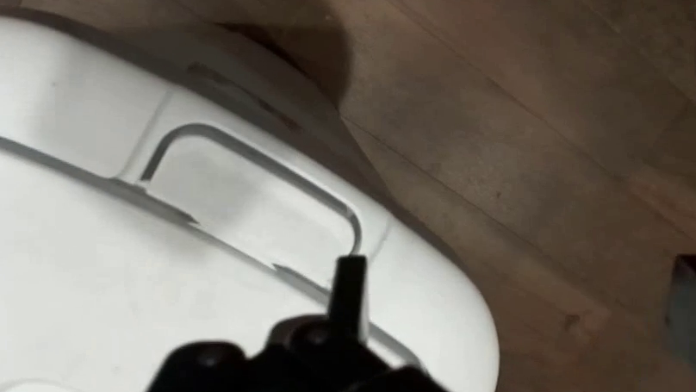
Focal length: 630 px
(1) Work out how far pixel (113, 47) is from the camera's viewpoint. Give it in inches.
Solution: Its depth is about 9.9 in.
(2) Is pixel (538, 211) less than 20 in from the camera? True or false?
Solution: False
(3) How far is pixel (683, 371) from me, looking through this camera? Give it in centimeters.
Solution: Pixel (683, 371) sits about 109.2 cm away.
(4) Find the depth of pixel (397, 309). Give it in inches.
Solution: About 11.3 in from the camera.
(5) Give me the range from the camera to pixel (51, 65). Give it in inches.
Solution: It's 9.4 in away.
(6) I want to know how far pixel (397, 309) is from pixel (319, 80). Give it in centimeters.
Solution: Just about 60.5 cm.
